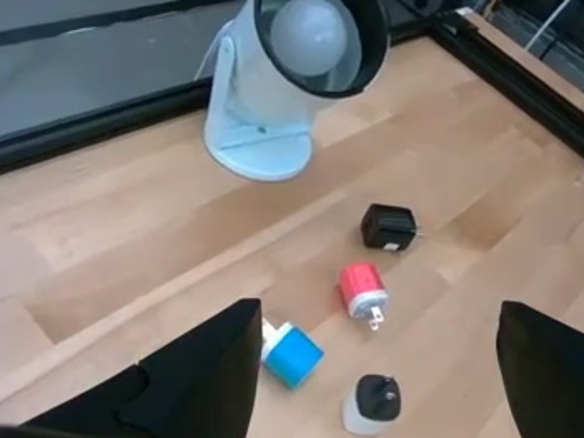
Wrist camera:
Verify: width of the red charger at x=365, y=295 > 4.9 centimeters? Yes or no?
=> No.
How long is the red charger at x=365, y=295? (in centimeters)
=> Around 5.5 centimeters.
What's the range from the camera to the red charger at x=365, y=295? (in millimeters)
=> Around 420 millimeters.
